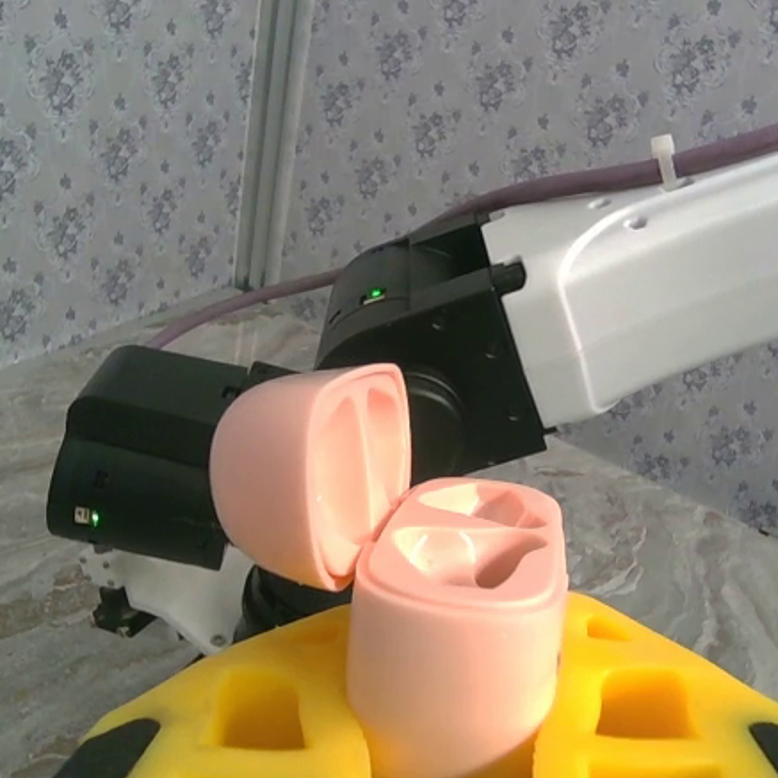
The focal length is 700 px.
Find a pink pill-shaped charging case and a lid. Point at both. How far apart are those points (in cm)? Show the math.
Pink pill-shaped charging case: pixel (453, 563), depth ≈ 6.6 cm
Lid: pixel (310, 454), depth ≈ 5.9 cm
Gap in the image plane ≈ 1.6 cm
Depth gap = 6.6 − 5.9 = 0.7 cm
Straight-line distance = √(gap in the image plane² + depth gap²) = √(1.6² + 0.7²) = 1.7 cm
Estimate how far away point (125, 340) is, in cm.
66.3
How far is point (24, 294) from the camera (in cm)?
60.5
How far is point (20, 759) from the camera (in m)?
0.340
